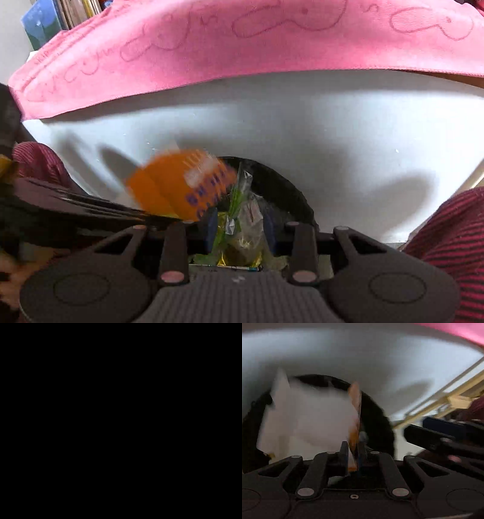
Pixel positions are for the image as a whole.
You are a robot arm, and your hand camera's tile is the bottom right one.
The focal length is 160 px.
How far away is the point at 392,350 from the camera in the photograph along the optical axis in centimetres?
30.2

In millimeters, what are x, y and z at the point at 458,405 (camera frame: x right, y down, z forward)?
(389, -56, 571)

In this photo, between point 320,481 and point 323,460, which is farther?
point 323,460

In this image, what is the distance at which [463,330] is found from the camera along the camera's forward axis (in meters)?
0.207

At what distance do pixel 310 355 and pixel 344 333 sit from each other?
72 mm

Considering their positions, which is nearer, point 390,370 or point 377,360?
point 377,360

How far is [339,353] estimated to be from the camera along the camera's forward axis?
0.275 meters

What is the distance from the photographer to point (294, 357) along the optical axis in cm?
25.1

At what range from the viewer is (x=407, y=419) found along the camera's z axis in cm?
75.5

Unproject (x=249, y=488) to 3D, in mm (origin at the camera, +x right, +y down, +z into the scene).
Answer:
(-49, 31, 54)

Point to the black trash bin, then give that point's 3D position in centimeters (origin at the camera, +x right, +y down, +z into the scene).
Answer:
(383, 421), at (4.4, 0.2, 34.5)

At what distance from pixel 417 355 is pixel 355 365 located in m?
0.147

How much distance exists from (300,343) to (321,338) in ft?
0.118

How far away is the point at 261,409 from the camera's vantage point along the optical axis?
238mm

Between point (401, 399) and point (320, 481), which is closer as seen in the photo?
point (320, 481)

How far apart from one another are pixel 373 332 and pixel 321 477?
250mm

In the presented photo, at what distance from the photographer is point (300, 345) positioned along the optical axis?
22.8cm

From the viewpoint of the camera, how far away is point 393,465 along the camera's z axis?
8.8 centimetres
